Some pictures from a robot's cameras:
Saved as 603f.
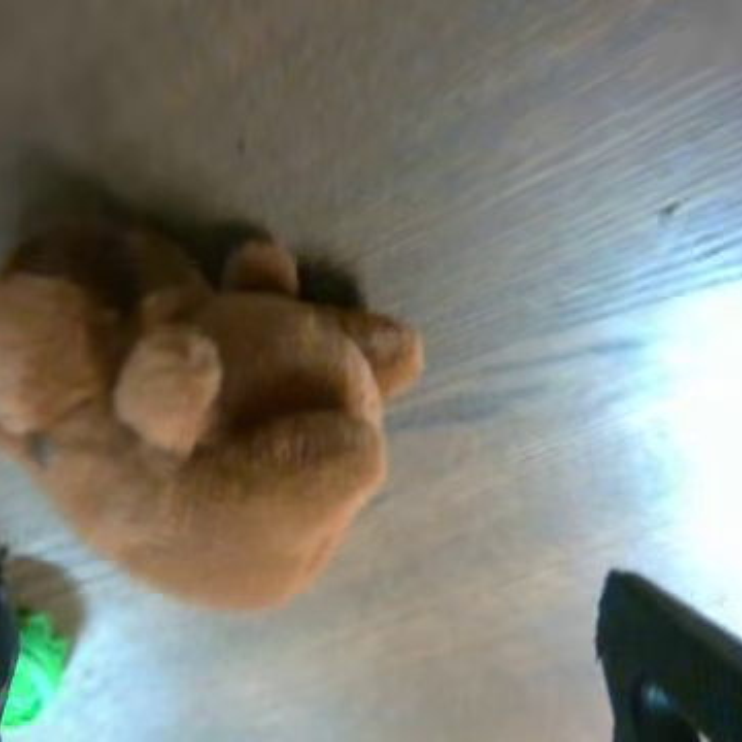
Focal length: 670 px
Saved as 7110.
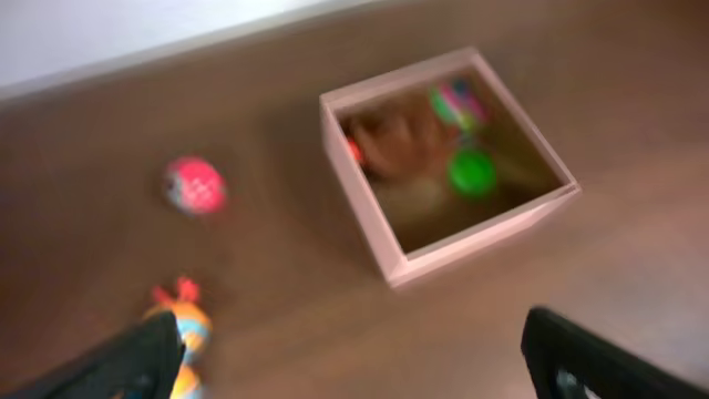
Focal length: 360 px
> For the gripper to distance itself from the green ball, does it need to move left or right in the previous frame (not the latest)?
Right
